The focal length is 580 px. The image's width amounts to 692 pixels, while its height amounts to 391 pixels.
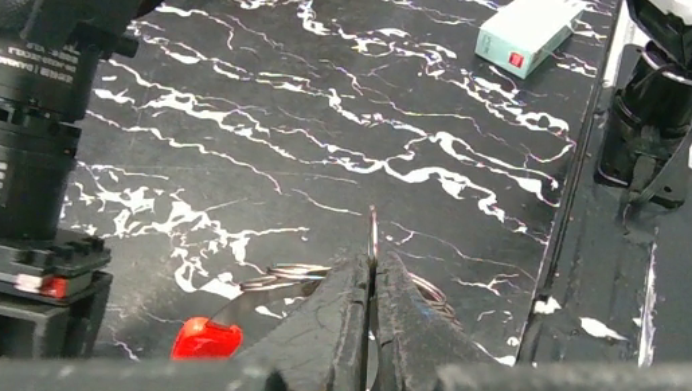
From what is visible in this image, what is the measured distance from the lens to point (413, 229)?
408 mm

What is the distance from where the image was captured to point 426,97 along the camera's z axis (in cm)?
50.0

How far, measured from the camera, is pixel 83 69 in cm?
25.6

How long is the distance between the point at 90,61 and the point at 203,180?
176 mm

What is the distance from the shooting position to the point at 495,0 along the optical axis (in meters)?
0.608

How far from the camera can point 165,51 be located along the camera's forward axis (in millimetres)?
520

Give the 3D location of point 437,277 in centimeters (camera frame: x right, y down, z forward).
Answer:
(6.1, 5.4, 38.3)

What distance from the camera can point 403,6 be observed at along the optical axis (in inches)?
23.31

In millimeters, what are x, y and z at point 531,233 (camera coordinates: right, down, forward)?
(133, 27, 410)

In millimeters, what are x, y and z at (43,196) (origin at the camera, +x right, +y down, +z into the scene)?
(-130, 1, 257)

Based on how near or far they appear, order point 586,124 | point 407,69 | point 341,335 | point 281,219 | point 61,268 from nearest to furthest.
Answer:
point 341,335 < point 61,268 < point 281,219 < point 586,124 < point 407,69

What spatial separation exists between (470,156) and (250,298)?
206mm

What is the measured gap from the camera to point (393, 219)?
0.413m

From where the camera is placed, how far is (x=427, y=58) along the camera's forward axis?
535 mm

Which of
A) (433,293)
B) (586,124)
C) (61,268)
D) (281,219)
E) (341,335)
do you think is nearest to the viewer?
(341,335)

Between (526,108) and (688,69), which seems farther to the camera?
(526,108)

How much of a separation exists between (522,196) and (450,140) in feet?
0.244

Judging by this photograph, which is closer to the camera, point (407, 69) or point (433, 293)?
point (433, 293)

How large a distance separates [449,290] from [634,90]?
0.243 metres

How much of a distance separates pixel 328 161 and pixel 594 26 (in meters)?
0.344

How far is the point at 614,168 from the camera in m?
0.448

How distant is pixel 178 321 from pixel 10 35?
0.186 m

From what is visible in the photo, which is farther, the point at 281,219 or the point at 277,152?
the point at 277,152
